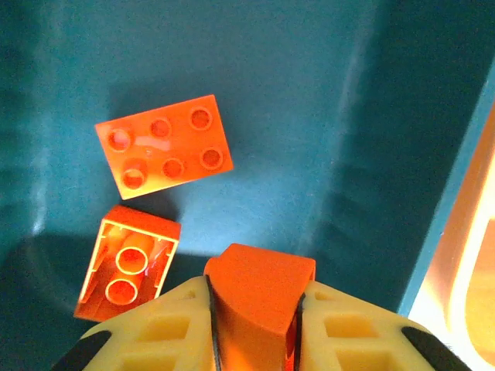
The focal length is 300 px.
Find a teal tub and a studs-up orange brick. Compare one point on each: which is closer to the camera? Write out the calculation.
Teal tub: at (354, 102), depth ≈ 14.4 cm
Studs-up orange brick: at (168, 146), depth ≈ 12.0 cm
Depths: 12.0 < 14.4
Closer to the camera: studs-up orange brick
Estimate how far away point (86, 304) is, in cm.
13.1
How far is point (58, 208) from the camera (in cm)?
13.8
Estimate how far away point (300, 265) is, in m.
0.089
